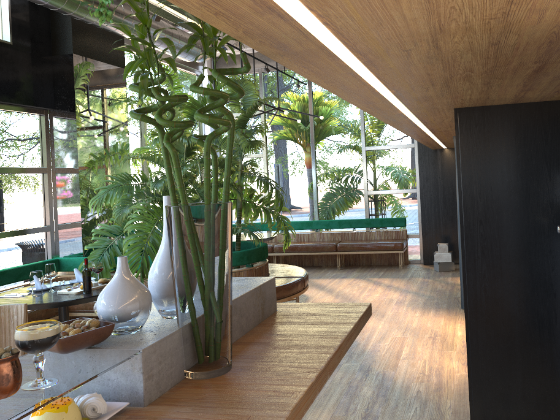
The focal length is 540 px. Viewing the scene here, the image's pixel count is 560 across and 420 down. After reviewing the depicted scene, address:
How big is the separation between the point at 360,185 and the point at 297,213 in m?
1.34

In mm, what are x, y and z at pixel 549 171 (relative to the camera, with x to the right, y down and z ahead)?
(1640, -227, 3154)

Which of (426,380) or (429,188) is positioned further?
(429,188)

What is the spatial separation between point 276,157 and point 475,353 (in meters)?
7.46

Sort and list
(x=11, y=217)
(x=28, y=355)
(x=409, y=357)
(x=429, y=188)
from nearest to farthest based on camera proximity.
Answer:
1. (x=28, y=355)
2. (x=409, y=357)
3. (x=11, y=217)
4. (x=429, y=188)

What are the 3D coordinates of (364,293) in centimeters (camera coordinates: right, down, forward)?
(117, 115, 755)

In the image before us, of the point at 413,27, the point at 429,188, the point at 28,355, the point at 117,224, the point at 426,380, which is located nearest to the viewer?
the point at 413,27

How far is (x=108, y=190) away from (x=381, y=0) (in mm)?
6037

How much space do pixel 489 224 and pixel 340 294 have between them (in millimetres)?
4486

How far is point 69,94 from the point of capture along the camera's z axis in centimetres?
679

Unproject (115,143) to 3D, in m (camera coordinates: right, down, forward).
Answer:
(-2.17, -0.89, 7.47)

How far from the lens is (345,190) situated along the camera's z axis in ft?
33.0

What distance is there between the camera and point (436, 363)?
4609 millimetres

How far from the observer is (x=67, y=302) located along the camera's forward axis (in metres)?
4.67

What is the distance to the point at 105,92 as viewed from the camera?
729 centimetres

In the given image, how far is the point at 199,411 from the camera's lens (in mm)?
1457

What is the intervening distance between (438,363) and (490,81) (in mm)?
2959

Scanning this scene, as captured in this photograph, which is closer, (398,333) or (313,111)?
(398,333)

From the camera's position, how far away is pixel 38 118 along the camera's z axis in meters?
6.83

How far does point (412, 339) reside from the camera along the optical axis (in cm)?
532

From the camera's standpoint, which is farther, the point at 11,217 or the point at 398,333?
the point at 11,217

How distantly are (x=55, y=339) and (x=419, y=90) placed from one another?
1910 millimetres

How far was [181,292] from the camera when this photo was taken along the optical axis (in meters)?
1.67
